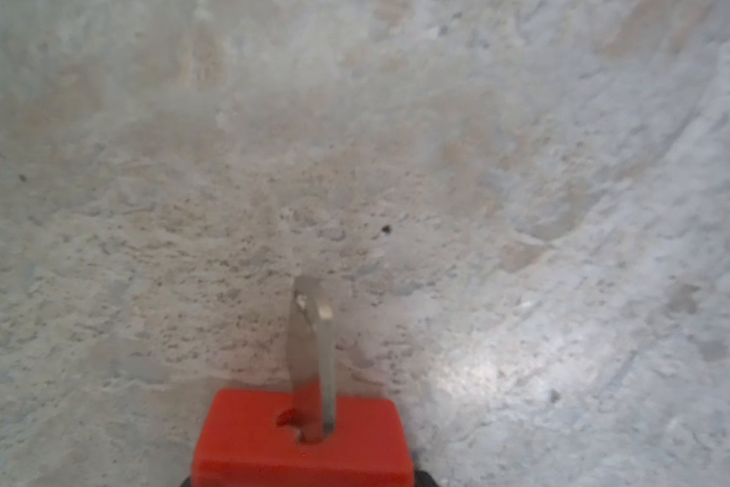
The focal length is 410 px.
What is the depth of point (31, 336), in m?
0.089
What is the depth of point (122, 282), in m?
0.086
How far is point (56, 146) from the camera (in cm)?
7.9
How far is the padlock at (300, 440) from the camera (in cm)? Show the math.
Physical span ≈ 3.9 cm
Endpoints: (198, 440), (405, 440)
Span in the image = 405 - 198 = 207 px
Depth = focal length · physical span / span in the image = 410 · 3.9 / 207 = 7.7 cm
